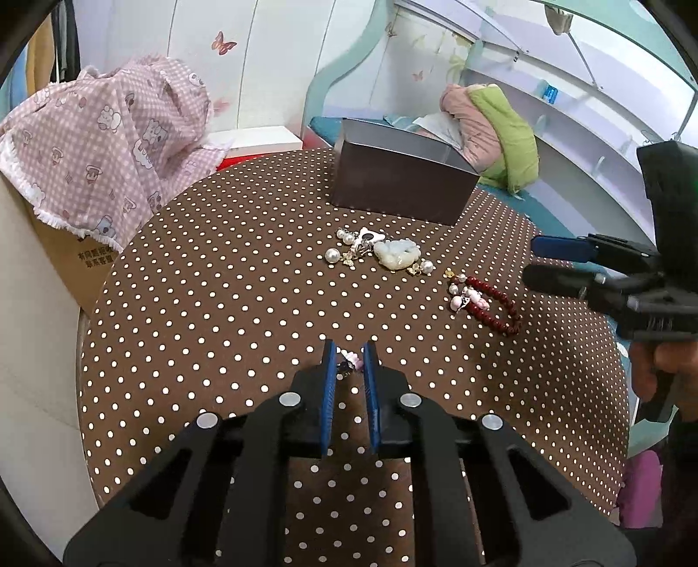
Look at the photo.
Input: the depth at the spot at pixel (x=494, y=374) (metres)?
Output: 0.165 m
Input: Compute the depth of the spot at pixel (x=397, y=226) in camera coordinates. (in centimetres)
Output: 25.9 cm
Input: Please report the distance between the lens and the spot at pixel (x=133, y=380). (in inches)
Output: 4.3 in
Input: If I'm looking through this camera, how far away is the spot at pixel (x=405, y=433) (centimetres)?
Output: 6.6 cm
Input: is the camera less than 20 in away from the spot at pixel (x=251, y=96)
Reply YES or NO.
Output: NO
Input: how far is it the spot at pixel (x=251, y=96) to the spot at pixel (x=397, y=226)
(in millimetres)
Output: 1346 mm
